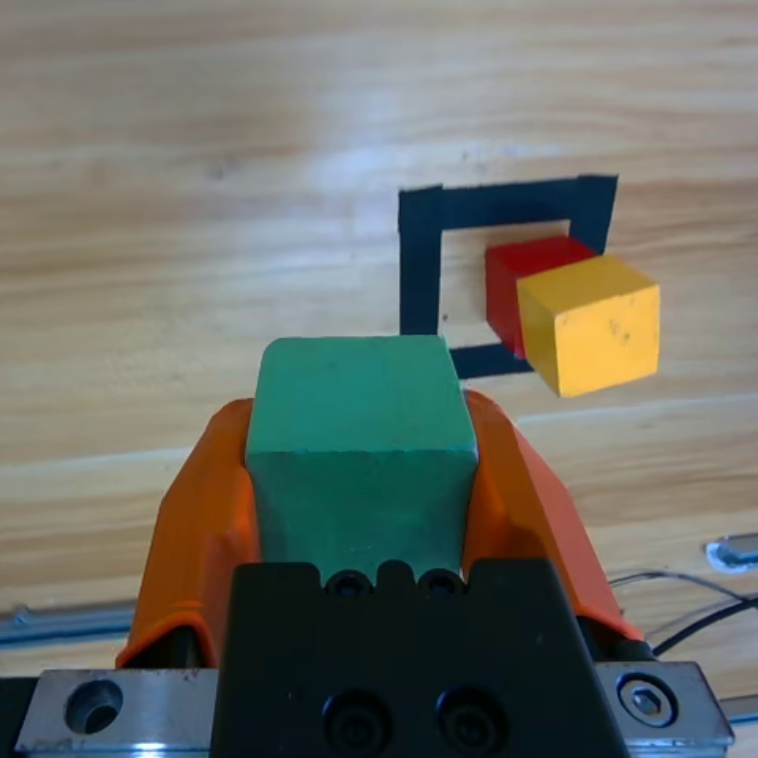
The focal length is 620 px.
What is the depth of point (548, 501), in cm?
10.3
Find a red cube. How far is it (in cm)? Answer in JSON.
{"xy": [514, 261], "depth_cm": 27.9}
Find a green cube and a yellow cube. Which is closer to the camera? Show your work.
Green cube: at (363, 442), depth ≈ 11.2 cm
Yellow cube: at (588, 311), depth ≈ 22.9 cm
Depths: 11.2 < 22.9
Closer to the camera: green cube
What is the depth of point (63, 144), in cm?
25.9
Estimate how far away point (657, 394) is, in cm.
34.9
